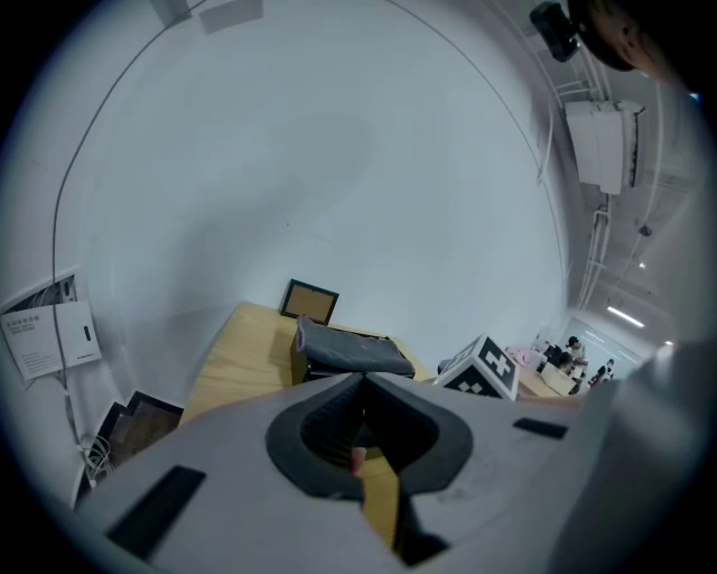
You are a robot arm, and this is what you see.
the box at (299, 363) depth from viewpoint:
26.7 centimeters
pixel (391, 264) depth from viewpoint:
56.7 centimeters
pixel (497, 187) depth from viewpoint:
63.9 centimeters
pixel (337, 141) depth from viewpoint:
38.1 centimeters
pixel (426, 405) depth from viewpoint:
6.5 centimeters
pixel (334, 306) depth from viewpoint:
53.3 centimeters
